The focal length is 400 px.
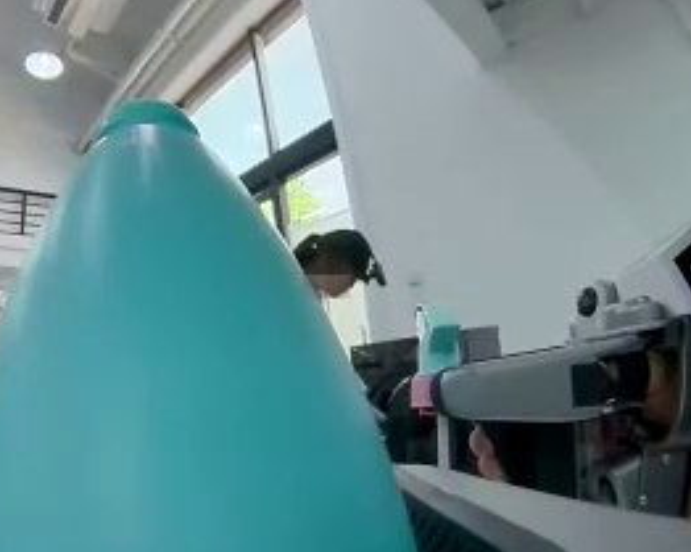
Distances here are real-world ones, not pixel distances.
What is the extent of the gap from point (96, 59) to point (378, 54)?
13.490 feet

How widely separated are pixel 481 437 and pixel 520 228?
2301 millimetres

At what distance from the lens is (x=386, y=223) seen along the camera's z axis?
9.189ft

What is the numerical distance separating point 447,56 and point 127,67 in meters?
4.499

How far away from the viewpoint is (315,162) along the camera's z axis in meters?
3.579

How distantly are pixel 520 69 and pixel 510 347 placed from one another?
1.562 m

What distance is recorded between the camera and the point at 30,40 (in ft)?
12.598

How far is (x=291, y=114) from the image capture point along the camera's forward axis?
3.764m

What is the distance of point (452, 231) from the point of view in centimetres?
255.2

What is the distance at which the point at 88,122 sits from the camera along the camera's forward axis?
5.201 m

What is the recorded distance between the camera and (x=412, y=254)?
8.814 feet

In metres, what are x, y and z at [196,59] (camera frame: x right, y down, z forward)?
(-1.578, -2.592, 4.131)

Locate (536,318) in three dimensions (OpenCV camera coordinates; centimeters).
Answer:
(105.0, 22.0, 226.0)

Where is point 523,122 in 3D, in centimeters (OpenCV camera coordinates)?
(105.4, -84.9, 231.4)

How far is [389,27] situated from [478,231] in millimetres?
1605

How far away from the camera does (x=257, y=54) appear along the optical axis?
12.938 ft

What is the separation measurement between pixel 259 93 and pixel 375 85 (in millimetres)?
1624

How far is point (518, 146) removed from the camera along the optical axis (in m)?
2.334
